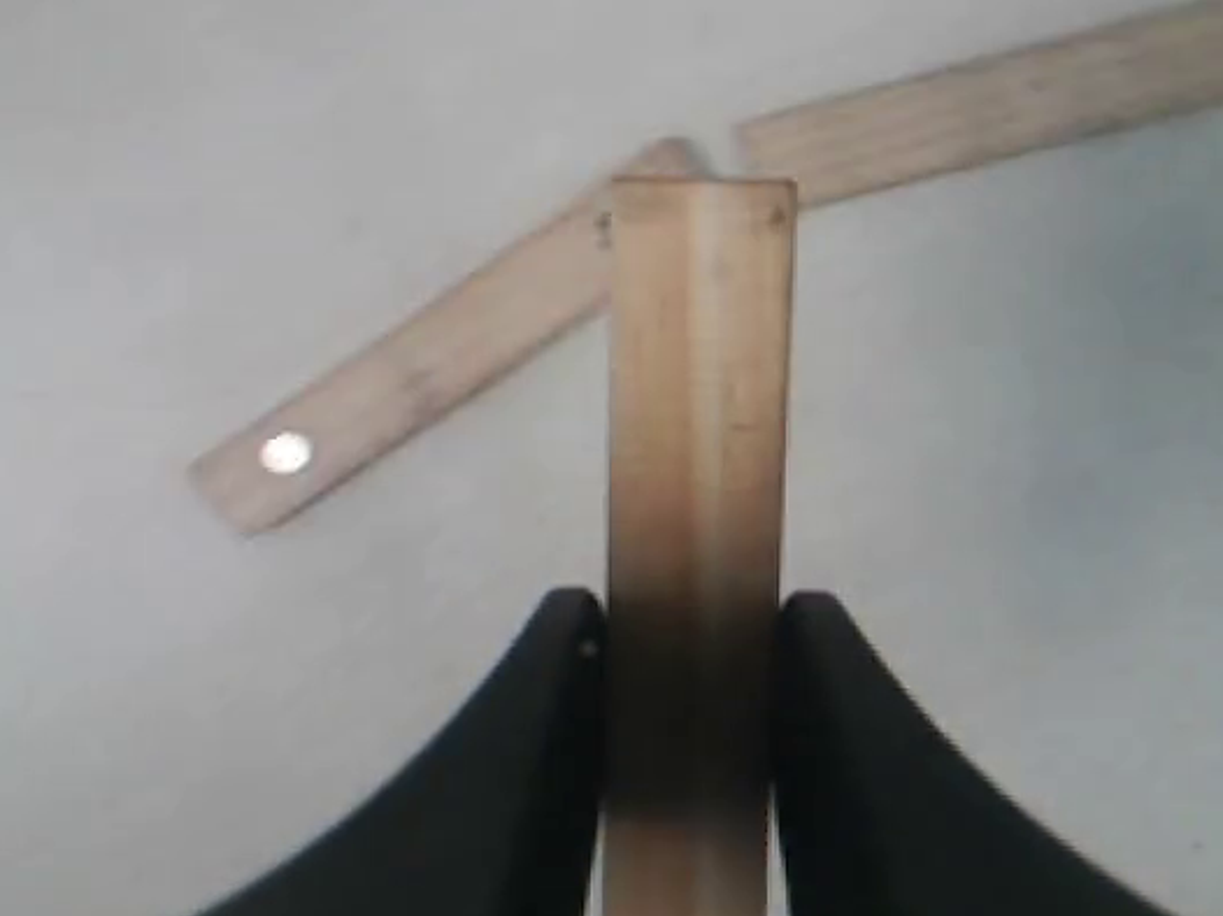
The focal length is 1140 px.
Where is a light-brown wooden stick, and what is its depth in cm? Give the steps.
Position in the image: (703, 247)
Edges: (610, 579), (778, 580)
Span in the image = √((778 − 610)² + (580 − 579)²) = 168 px
Real span ≈ 1.5 cm
Distance = focal length × real span / span in the image = 1140 × 1.5 / 168 = 10.2 cm
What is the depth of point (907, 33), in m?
0.213
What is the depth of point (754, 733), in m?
0.087
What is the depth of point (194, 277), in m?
0.210
